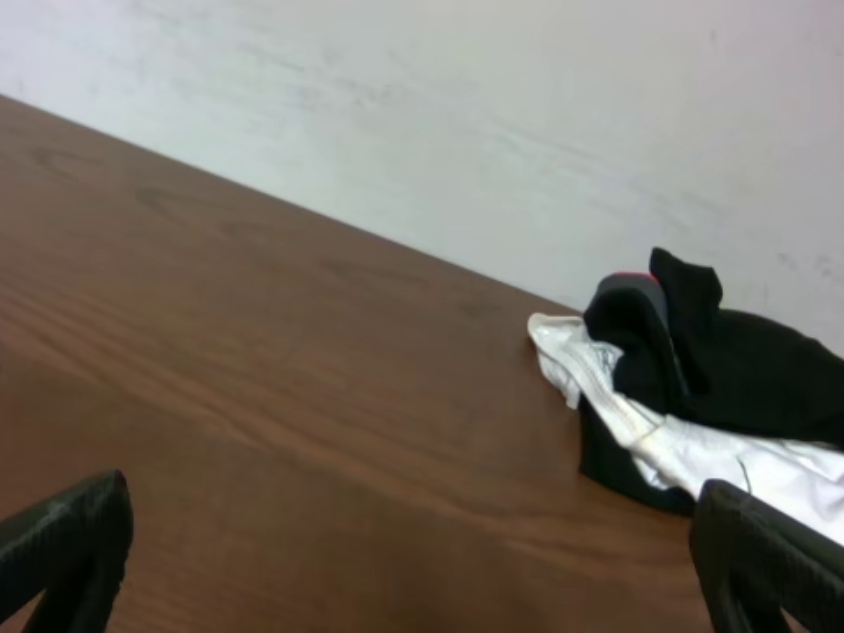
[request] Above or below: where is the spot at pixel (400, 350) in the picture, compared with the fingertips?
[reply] Above
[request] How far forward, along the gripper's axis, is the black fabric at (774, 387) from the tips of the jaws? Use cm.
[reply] 27.5 centimeters
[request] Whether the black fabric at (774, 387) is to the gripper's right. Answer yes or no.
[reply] Yes
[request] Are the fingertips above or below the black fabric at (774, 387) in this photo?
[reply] Below
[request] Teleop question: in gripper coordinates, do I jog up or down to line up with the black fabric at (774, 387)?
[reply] Down
